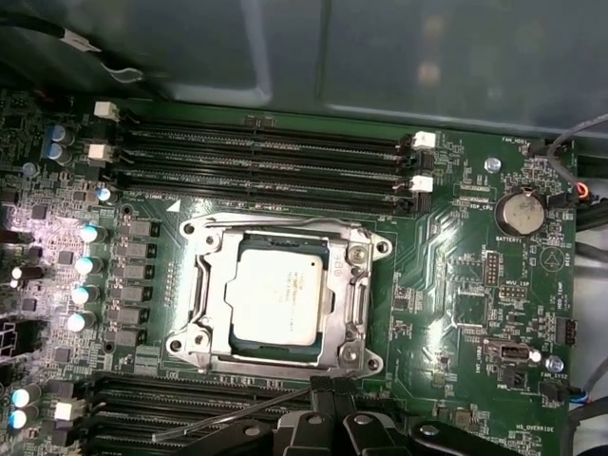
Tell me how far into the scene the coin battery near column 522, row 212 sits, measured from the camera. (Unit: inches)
~7.0 inches

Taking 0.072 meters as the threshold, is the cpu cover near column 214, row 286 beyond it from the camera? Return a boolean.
True

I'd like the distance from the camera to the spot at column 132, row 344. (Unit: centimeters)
~17.1 centimeters

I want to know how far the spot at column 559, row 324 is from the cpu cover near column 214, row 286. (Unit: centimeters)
~16.6 centimeters

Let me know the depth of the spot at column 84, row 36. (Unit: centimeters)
~14.6 centimeters

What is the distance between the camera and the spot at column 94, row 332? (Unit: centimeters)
~17.9 centimeters

